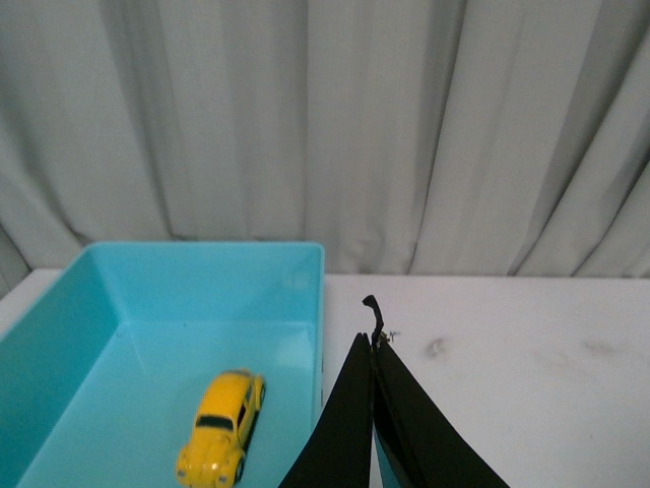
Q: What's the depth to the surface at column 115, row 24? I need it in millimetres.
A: 353 millimetres.
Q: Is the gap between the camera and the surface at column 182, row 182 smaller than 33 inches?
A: Yes.
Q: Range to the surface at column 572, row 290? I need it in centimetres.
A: 51.8 centimetres.
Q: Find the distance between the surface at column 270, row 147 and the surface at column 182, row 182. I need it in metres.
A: 0.110 metres.
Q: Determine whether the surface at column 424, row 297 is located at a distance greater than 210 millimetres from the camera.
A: Yes.
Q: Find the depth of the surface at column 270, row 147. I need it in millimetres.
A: 419 millimetres.
